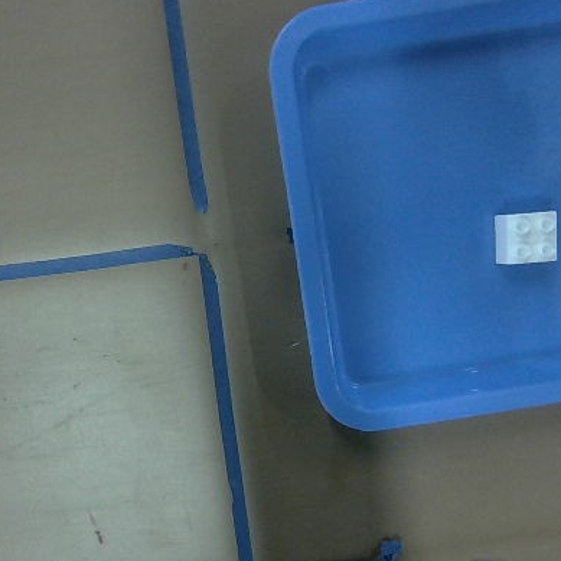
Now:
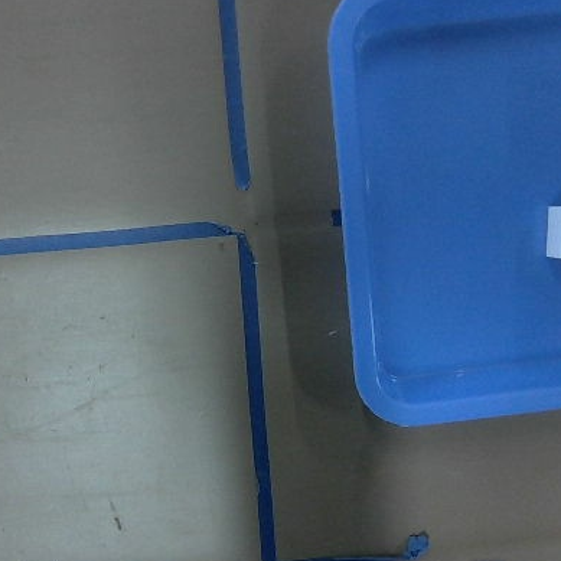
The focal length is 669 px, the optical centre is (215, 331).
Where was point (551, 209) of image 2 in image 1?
[497, 218]
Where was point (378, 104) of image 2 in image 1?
[324, 127]
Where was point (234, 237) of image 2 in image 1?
[196, 257]
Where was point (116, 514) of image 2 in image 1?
[96, 527]
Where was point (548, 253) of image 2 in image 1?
[497, 259]
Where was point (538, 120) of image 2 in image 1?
[478, 134]
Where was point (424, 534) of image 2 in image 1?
[397, 537]
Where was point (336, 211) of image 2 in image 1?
[289, 229]
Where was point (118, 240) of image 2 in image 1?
[87, 264]
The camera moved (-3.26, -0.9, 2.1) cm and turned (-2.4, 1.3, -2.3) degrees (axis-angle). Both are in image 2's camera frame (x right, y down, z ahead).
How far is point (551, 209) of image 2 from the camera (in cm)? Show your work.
Same point in image 1: (497, 218)
Lens distortion: small
With the camera's turn undone = (497, 218) rotated by (2.4, -1.3, 2.3) degrees = (486, 201)
Disparity in x = 486 - 551 = -65 px
Pixels from centre = 486 - 215 = 271 px
Depth = (focal length * move right - pixels from centre * move ahead) / disparity = (669 * (-3.26) - 271 * 2.1) / (-65) = (-2180.94 - 569.1) / (-65) = -2750.04 / (-65) = 42.3 cm
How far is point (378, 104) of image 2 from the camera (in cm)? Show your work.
Same point in image 1: (324, 127)
Lens distortion: small
With the camera's turn undone = (324, 127) rotated by (2.4, -1.3, 2.3) degrees = (319, 101)
Disparity in x = 319 - 378 = -59 px
Pixels from centre = 319 - 215 = 104 px
Depth = (focal length * move right - pixels from centre * move ahead) / disparity = (669 * (-3.26) - 104 * 2.1) / (-59) = (-2180.94 - 218.4) / (-59) = -2399.34 / (-59) = 40.7 cm
